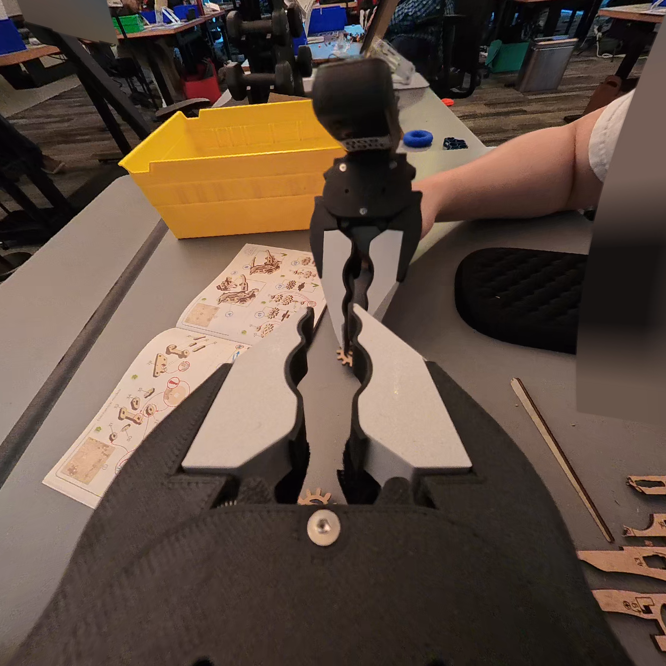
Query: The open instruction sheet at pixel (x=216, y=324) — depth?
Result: 28.3 centimeters
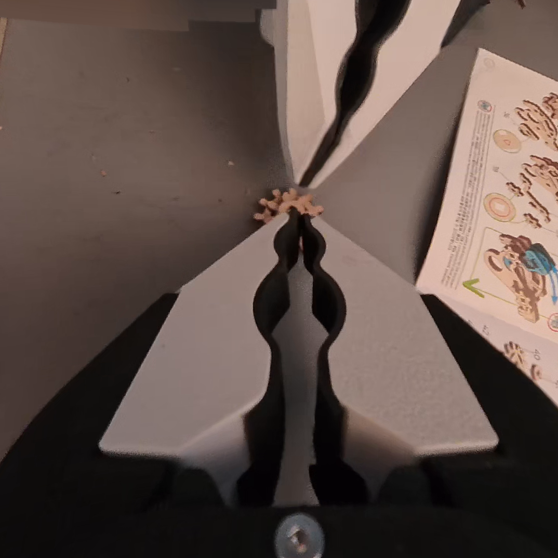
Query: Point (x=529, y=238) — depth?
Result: 17.4 centimeters
